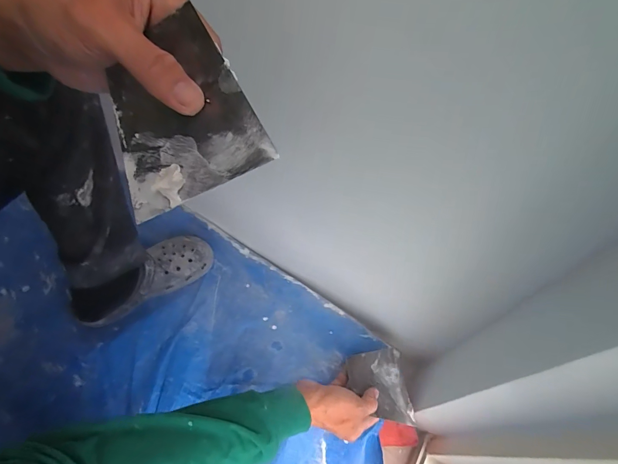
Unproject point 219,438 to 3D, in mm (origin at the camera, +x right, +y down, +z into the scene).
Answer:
(-90, 208, 351)

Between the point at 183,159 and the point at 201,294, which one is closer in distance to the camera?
the point at 183,159

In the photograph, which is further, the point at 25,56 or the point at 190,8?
the point at 25,56

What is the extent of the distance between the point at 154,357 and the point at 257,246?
264 mm

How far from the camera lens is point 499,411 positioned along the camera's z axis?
1.102ft

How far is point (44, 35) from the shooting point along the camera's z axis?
18.0 cm

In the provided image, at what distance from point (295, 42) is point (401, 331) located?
0.465m

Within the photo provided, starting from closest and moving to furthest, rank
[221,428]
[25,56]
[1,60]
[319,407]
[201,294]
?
[25,56]
[1,60]
[221,428]
[319,407]
[201,294]

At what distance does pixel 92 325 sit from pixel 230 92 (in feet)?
2.005

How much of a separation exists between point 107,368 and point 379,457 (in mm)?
463

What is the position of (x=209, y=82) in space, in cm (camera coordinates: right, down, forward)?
(-5.5, -8.2, 19.1)

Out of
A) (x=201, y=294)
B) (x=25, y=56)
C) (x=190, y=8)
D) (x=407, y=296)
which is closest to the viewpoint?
(x=190, y=8)

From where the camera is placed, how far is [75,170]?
415 millimetres

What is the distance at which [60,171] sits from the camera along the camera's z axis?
1.310ft

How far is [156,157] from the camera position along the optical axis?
0.213 m

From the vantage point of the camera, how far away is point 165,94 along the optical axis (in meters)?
0.184

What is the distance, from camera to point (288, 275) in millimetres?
665

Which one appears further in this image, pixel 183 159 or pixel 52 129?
pixel 52 129

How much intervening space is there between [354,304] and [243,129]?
48.0cm

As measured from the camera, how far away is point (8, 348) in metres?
0.598

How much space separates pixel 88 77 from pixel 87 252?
0.361m

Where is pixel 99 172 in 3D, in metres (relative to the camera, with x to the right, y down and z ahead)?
(-0.275, -0.078, 0.456)

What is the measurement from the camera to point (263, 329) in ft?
2.054
